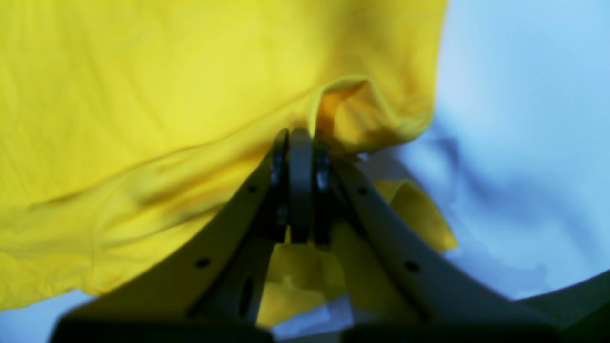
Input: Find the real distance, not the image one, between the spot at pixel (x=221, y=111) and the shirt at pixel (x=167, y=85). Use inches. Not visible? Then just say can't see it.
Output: 1.2
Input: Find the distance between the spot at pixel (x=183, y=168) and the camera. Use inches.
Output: 5.5
